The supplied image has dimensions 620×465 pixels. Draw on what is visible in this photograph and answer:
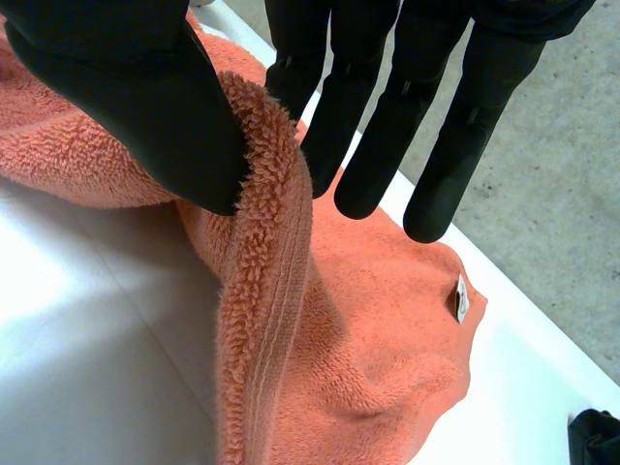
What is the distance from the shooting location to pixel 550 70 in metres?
0.512

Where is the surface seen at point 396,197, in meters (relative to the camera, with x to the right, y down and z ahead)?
(0.123, -0.044, 0.521)

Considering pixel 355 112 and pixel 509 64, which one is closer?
pixel 509 64

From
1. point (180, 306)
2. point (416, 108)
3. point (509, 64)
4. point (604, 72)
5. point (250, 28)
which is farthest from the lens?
point (250, 28)

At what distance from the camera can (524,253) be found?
0.562 m

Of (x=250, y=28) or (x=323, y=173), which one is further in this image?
(x=250, y=28)

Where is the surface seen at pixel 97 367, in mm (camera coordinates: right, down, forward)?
(-78, 51, 140)

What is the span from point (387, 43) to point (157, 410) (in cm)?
64.2

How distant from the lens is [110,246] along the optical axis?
175mm

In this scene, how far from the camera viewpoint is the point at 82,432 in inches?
4.94

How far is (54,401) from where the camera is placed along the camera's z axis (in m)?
0.127

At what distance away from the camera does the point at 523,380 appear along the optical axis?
345 mm

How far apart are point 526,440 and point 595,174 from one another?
391mm

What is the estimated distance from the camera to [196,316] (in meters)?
0.178

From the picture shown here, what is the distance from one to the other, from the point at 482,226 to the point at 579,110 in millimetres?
197

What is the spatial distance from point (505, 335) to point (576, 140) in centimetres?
30.0

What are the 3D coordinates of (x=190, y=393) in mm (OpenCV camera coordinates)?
(-47, 67, 154)

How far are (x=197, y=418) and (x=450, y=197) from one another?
126 millimetres

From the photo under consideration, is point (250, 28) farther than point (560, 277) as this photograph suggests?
Yes

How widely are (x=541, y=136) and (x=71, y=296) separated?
0.587m

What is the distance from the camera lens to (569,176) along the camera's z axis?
0.519 metres

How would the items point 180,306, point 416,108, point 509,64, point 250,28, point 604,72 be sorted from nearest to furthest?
point 509,64, point 416,108, point 180,306, point 604,72, point 250,28

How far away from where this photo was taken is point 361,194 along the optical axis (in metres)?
0.134
